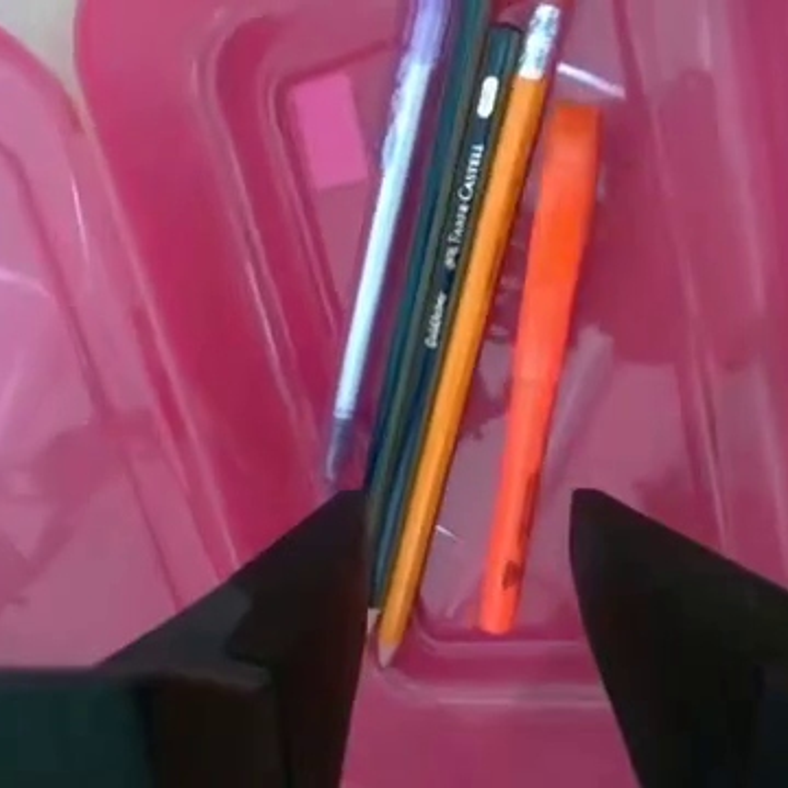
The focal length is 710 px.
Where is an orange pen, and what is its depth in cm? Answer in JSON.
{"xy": [574, 128], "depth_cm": 15.3}
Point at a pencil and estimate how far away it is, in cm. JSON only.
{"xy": [530, 79], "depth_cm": 15.4}
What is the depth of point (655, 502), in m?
0.191
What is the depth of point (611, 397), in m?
0.184
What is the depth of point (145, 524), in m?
0.216
